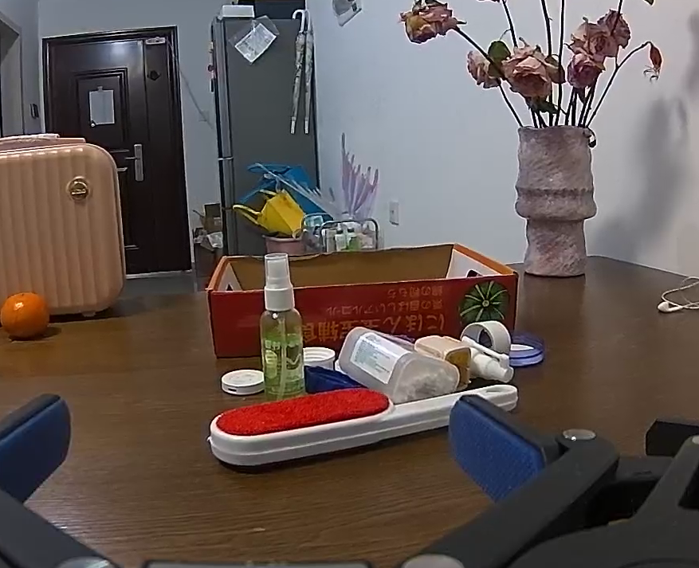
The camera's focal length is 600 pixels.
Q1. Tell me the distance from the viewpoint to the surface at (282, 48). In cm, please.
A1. 319.3 cm

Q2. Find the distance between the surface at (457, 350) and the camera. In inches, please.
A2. 19.2 in

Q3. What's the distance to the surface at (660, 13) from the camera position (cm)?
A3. 83.4 cm

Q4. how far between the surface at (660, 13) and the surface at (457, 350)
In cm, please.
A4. 75.6 cm

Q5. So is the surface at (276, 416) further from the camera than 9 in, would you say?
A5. yes

